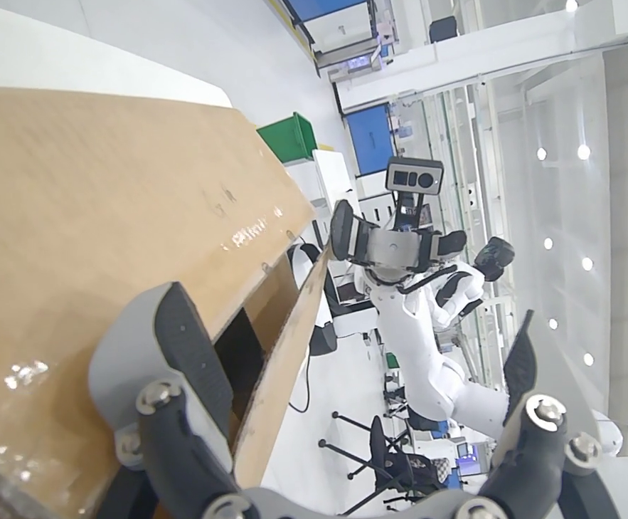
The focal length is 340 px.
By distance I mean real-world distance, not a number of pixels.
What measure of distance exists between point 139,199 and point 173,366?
0.342ft

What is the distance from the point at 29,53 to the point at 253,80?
2869mm

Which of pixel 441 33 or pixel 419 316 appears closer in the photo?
pixel 419 316

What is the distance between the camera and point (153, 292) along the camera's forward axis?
10.5 centimetres

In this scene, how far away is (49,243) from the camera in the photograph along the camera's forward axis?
120mm

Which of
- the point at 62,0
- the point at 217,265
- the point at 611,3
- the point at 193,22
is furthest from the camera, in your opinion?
the point at 611,3

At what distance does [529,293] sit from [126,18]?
6848 mm

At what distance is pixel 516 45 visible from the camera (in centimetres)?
442.6

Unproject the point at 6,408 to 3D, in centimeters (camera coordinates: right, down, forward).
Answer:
(-7.7, 3.7, 8.5)

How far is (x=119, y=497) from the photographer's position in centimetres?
7.6

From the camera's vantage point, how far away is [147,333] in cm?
9.1

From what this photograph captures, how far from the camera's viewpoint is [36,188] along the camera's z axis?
0.13 metres

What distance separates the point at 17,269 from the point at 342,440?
3434mm

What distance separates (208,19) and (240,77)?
1.330ft

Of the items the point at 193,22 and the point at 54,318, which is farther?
the point at 193,22

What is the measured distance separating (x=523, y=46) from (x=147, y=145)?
5812 millimetres

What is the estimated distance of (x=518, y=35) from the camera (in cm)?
438.7

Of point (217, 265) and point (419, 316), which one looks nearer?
point (217, 265)

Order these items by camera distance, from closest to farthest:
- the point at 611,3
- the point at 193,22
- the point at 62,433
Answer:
the point at 62,433 → the point at 193,22 → the point at 611,3

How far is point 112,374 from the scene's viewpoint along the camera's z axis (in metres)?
0.09

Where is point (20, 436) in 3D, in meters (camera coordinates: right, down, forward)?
(-0.073, 0.043, 0.084)

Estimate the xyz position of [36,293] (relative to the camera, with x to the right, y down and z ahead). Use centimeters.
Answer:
(-8.3, 1.0, 10.8)

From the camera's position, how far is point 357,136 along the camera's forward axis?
6264 mm
